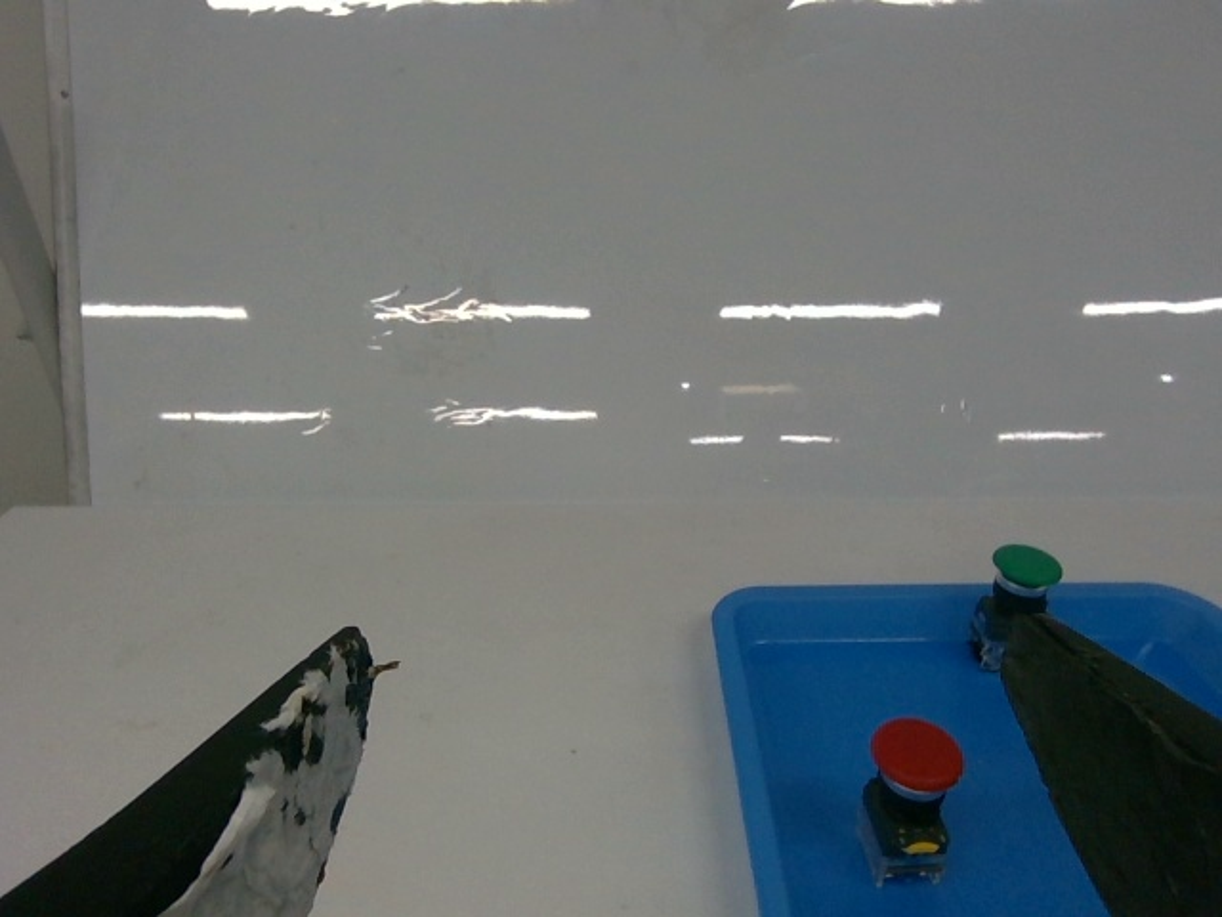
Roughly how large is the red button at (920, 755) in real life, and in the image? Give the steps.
Real size ≈ 3.7 cm
Edge pixels: (873, 755), (961, 755)
Size in the image = 961 - 873 = 88 px
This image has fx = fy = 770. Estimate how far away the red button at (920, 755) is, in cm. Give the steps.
Distance = focal length * real size / size in the image = 770 * 3.7 / 88 = 32.4 cm
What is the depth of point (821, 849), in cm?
36.7
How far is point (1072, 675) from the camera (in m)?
0.090
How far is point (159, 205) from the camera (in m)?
0.643
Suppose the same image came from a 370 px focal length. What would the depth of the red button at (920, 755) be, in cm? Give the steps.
Distance = focal length * real size / size in the image = 370 * 3.7 / 88 = 15.6 cm
